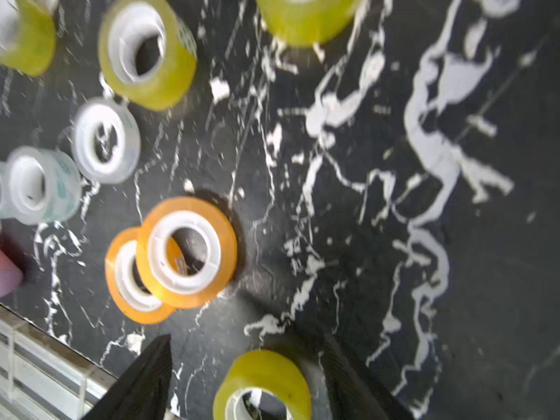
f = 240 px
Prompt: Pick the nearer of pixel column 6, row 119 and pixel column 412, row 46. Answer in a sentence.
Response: Pixel column 412, row 46 is in front.

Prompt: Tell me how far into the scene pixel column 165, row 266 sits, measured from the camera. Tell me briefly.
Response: Estimated at 11.8 centimeters.

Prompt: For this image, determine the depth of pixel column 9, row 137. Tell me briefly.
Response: About 15.6 centimeters from the camera.

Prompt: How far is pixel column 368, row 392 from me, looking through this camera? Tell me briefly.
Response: Roughly 7.1 centimeters from the viewpoint.

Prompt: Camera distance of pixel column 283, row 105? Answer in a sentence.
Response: Its depth is about 11.7 centimeters.

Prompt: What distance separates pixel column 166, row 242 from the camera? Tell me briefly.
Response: 11.9 centimeters.

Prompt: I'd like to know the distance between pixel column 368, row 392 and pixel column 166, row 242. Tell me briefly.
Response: Around 10.4 centimeters, point to point.

